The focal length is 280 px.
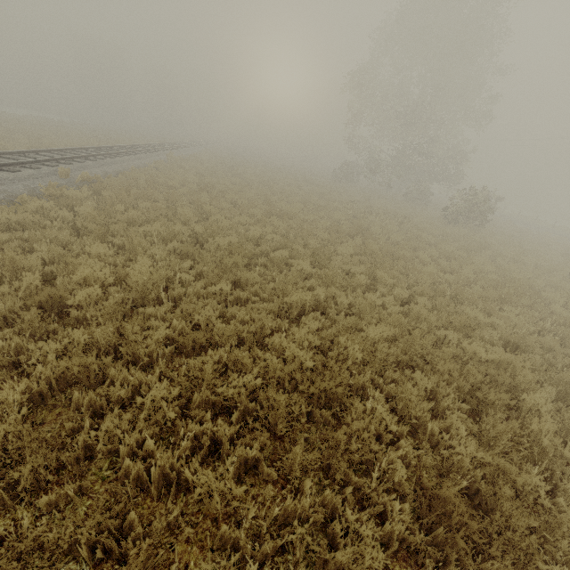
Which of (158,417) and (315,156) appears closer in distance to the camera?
(158,417)

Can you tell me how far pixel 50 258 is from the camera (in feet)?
20.9

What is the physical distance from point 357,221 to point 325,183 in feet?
60.1

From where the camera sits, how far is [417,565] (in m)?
2.92

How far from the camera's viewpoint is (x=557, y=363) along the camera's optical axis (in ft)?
21.1

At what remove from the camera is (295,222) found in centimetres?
1291

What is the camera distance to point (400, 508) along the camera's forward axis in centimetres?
321

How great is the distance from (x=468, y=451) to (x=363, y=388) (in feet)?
5.33

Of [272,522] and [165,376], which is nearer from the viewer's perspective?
[272,522]

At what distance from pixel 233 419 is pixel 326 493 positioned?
4.54 feet

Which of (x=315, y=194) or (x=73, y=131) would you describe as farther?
(x=73, y=131)

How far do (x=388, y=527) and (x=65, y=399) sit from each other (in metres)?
4.20

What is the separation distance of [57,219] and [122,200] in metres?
2.88

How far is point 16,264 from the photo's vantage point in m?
5.66

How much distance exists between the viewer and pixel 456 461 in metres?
3.65

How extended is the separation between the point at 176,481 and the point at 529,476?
4439 mm

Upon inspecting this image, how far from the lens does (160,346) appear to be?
14.8 ft

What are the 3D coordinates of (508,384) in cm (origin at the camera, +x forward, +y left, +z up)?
(521, -408, -182)

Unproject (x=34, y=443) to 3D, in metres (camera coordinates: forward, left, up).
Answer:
(2.76, 2.42, -1.54)

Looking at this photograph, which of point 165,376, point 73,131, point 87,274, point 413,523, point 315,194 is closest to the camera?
point 413,523

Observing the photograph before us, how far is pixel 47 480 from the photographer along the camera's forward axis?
2.96 meters

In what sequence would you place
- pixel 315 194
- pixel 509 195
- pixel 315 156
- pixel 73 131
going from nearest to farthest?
pixel 315 194, pixel 73 131, pixel 315 156, pixel 509 195

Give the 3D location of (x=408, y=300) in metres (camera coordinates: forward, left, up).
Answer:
(8.63, -3.74, -0.47)
